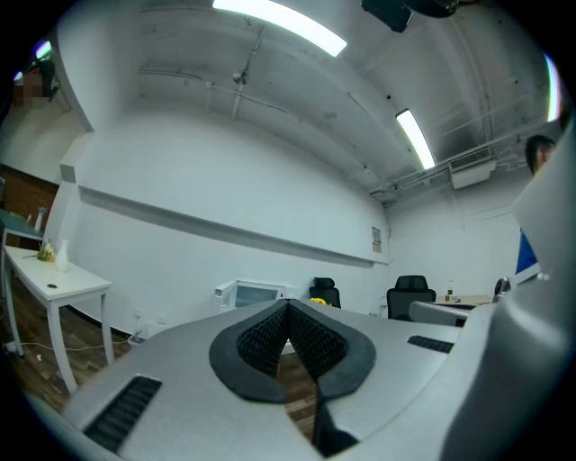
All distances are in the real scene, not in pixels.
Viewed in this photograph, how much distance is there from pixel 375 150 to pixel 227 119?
99.72 inches

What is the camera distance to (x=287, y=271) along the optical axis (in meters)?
1.701

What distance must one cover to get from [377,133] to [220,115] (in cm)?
245.0

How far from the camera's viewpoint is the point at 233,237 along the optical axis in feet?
4.823

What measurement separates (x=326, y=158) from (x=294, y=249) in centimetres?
173.4

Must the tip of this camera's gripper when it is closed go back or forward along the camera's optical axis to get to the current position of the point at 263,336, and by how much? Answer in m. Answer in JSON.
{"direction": "back", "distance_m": 0.035}

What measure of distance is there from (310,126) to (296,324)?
2250 millimetres

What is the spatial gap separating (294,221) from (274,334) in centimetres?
165.1

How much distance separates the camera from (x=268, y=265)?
1.600 meters

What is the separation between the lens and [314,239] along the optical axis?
5.951 ft

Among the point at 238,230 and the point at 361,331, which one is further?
the point at 238,230

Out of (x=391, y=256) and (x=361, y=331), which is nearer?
(x=361, y=331)

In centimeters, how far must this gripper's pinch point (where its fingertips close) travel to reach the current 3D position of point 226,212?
141.8

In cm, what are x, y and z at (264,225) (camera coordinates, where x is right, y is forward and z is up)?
(-26.8, 151.5, 7.3)

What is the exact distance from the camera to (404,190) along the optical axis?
2.528 meters

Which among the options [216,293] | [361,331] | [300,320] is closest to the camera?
[361,331]

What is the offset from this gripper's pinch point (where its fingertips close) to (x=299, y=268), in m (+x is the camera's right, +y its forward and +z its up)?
(0.145, 1.676, -0.442)

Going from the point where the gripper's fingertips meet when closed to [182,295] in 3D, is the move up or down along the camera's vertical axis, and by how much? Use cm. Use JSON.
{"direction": "down", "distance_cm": 59.5}

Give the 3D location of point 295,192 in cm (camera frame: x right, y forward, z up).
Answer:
(10.6, 181.9, 54.8)

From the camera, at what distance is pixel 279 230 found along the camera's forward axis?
1.591 meters

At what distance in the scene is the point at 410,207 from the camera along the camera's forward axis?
2542 millimetres

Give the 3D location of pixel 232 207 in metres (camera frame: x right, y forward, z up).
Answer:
(-0.591, 1.384, 0.263)

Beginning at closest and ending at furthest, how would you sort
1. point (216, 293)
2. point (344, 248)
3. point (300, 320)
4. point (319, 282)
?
point (300, 320)
point (216, 293)
point (319, 282)
point (344, 248)

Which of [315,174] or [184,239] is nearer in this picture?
[184,239]

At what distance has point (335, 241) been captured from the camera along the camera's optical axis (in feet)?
6.550

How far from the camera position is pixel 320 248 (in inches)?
72.85

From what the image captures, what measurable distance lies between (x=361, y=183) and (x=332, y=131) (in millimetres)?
1320
